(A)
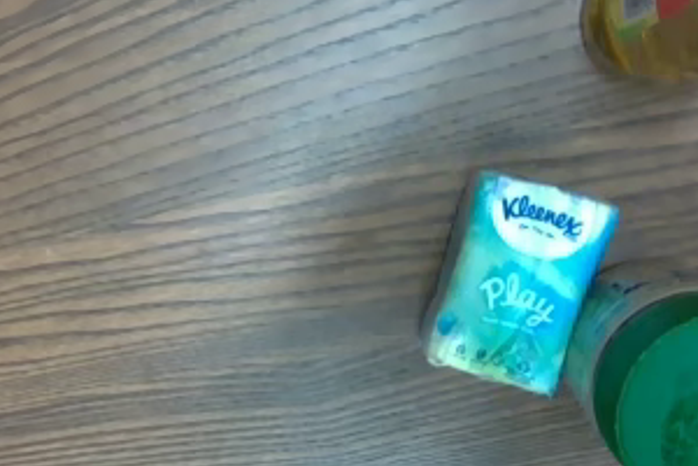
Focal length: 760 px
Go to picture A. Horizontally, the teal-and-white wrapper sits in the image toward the right.
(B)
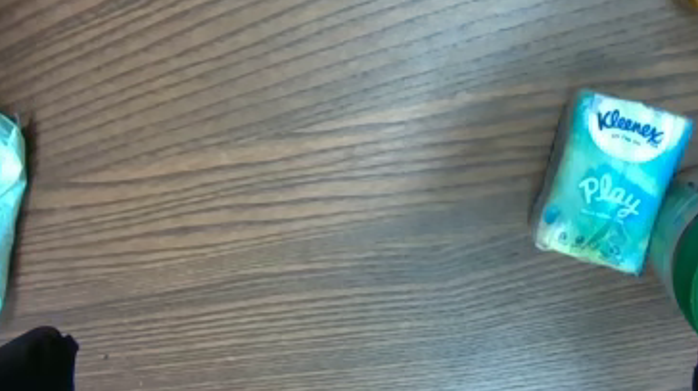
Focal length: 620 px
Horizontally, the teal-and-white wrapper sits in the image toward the right.
